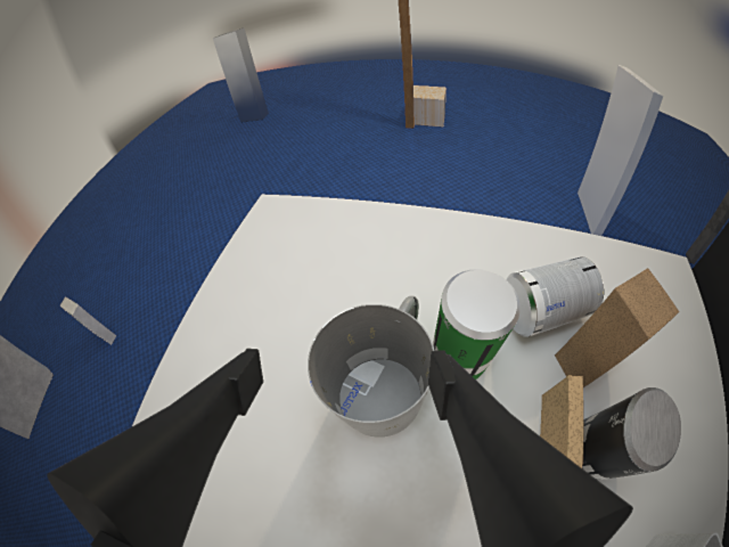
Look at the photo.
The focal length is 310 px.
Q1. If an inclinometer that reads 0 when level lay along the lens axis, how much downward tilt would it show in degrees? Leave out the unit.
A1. 52

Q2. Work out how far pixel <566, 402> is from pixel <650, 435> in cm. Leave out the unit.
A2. 8.9

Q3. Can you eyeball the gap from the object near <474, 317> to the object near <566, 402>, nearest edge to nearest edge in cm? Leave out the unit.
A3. 7.3

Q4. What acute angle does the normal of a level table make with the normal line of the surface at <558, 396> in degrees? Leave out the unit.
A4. 90

